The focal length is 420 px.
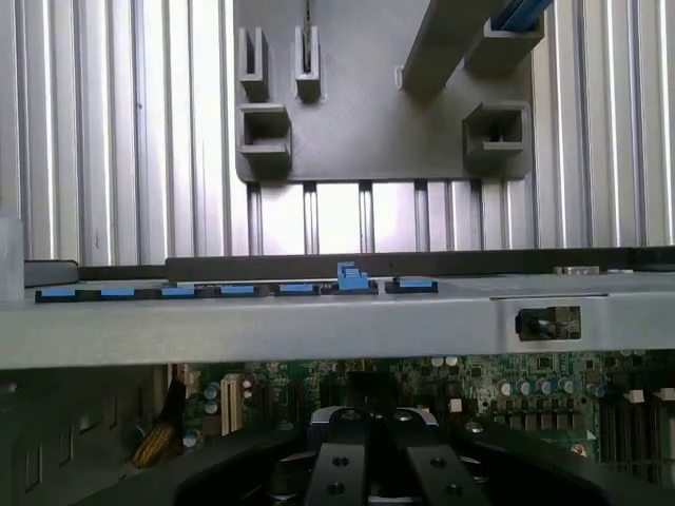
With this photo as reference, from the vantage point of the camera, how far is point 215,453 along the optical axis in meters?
0.095

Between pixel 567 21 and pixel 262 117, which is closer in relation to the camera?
pixel 262 117

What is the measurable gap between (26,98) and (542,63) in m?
0.363

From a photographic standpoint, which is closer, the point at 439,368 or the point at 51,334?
the point at 51,334

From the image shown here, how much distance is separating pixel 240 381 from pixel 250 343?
0.157 meters

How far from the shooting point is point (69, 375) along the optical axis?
0.167m

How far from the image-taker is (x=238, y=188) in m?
0.290

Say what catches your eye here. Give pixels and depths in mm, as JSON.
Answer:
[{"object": "motherboard", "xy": [496, 385], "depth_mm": 270}, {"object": "case", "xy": [317, 328], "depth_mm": 119}]

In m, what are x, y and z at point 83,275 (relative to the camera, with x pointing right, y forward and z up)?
(-0.174, 0.283, -0.013)

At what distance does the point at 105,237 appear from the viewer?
0.288m

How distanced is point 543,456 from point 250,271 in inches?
8.26

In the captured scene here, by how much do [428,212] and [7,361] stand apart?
24.0 cm

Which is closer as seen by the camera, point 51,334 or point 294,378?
point 51,334

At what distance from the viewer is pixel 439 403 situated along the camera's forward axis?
25.8 centimetres

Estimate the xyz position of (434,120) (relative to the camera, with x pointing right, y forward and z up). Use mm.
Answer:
(66, 286, 94)

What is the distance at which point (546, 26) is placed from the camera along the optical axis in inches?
11.48

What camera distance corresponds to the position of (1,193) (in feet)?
0.940

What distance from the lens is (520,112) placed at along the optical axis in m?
0.252
